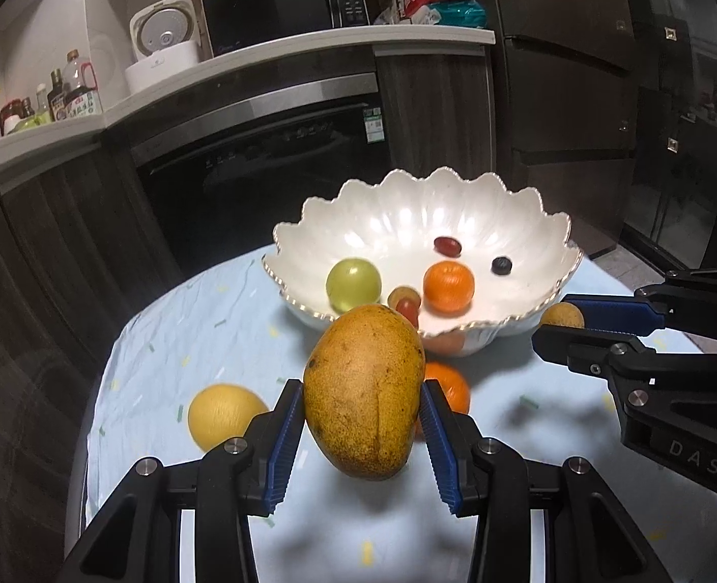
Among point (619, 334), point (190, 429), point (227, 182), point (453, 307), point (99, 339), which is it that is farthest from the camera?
point (227, 182)

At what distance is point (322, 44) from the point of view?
1.644ft

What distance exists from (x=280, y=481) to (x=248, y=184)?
2.297ft

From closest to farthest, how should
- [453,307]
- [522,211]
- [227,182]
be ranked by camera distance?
[453,307], [522,211], [227,182]

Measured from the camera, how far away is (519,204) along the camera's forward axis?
0.993 feet

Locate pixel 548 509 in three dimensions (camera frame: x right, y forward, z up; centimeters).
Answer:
(5.2, 5.7, -5.8)

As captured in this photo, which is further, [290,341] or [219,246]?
[219,246]

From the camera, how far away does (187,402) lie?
22.9cm

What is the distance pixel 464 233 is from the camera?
0.353 m

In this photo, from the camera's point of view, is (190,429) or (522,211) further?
(522,211)

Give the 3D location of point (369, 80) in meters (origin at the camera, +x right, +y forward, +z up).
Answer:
(0.024, 0.599, 0.484)

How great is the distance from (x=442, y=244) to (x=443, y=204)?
0.079m

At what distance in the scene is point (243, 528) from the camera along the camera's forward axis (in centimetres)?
4.9

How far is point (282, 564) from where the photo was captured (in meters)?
0.125

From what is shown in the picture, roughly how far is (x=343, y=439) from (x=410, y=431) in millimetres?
26

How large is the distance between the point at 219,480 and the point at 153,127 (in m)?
0.736

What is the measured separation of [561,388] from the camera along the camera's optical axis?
18.5 cm

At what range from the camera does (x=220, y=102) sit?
53.4 centimetres

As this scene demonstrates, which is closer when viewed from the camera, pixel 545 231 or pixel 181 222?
pixel 545 231

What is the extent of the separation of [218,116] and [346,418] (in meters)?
0.684

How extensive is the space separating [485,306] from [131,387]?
351 millimetres

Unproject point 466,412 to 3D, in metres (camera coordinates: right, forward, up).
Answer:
(0.066, 0.172, -0.073)

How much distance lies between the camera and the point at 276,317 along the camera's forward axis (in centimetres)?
30.2
